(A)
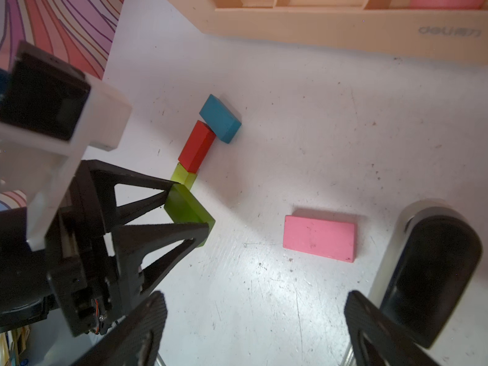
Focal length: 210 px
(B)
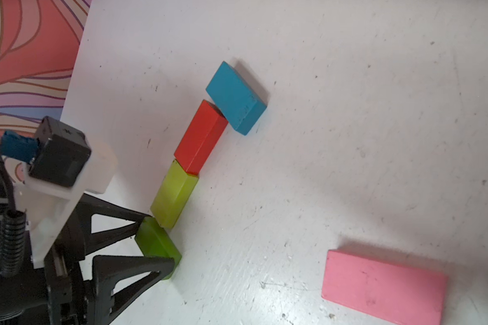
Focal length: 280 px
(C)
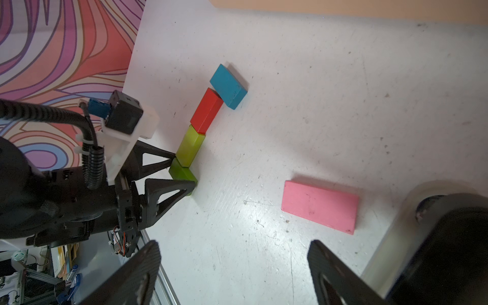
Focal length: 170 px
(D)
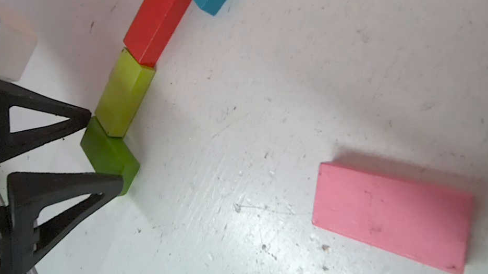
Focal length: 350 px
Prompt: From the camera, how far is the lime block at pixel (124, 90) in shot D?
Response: 270 mm.

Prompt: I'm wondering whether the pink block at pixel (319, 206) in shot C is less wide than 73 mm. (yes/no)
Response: Yes.

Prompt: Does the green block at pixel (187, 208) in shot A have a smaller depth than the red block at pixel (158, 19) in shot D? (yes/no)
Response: Yes.

